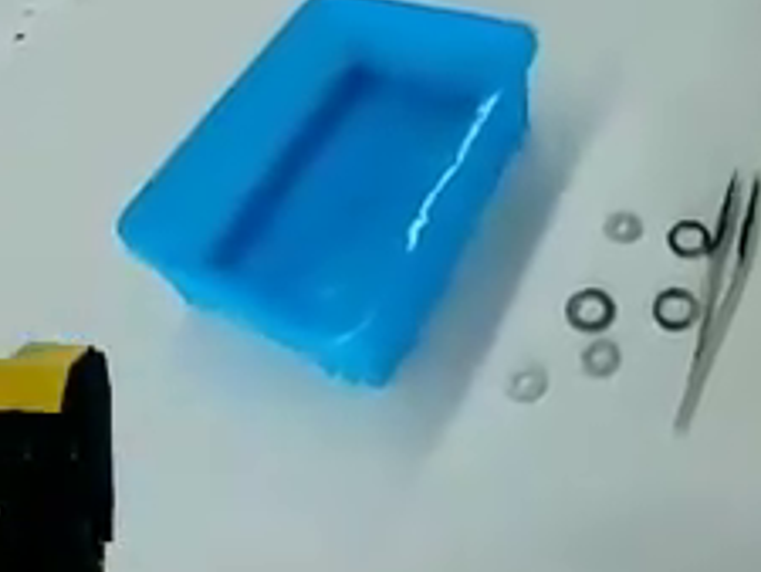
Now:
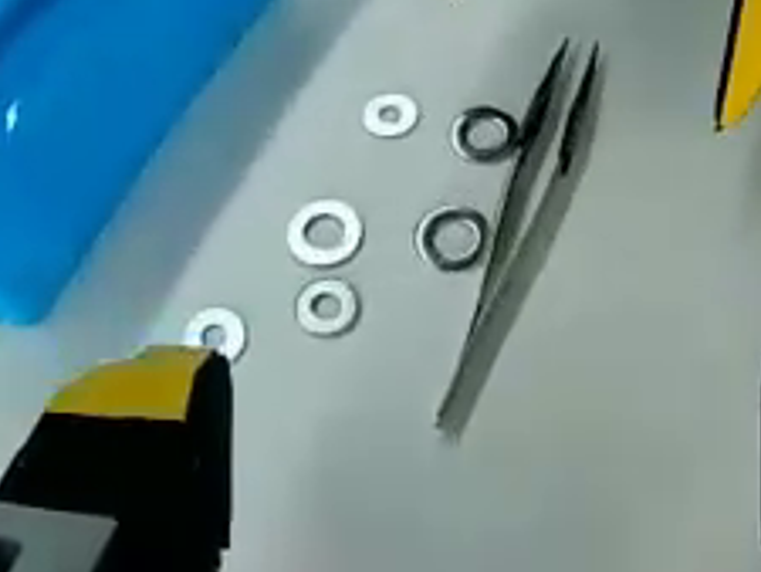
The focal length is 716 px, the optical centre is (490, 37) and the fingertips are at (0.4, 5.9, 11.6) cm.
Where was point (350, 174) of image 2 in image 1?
[600, 269]
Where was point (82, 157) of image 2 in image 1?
[418, 271]
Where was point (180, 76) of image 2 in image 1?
[472, 205]
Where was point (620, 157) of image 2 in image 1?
out of view
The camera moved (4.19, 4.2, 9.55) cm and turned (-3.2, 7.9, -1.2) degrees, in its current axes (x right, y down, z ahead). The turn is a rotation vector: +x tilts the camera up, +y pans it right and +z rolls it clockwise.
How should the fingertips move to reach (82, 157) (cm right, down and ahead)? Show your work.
Match in image 1: (418, 271)
Lens distortion: too large to triangulate
Estimated depth ≈ 15.9 cm
Right of the camera ≈ -10.4 cm
Down from the camera ≈ 3.0 cm
Offset = (right, down, depth) - fingertips = (-10.4, 3.0, 15.9) - (0.4, 5.9, 11.6) = (-10.8, -2.9, 4.3) cm
If I closed now, would that point be between the fingertips? no
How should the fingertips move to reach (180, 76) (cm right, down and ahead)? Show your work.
Match in image 1: (472, 205)
Lens distortion: too large to triangulate
Estimated depth ≈ 19.7 cm
Right of the camera ≈ -9.1 cm
Down from the camera ≈ 1.1 cm
Offset = (right, down, depth) - fingertips = (-9.1, 1.1, 19.7) - (0.4, 5.9, 11.6) = (-9.5, -4.8, 8.1) cm
If I closed now, would that point be between the fingertips? no
